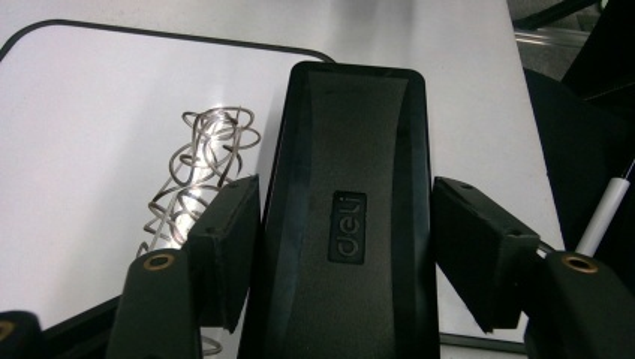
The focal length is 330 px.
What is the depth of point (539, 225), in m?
0.130
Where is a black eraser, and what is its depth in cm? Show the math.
Position in the image: (348, 217)
Endpoints: (265, 210), (429, 210)
Size in pixels = 429 - 265 = 164 px
True size ≈ 4.2 cm
Distance = focal length · true size / size in pixels = 330 · 4.2 / 164 = 8.5 cm
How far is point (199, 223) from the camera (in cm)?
6.9
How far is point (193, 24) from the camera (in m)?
0.173
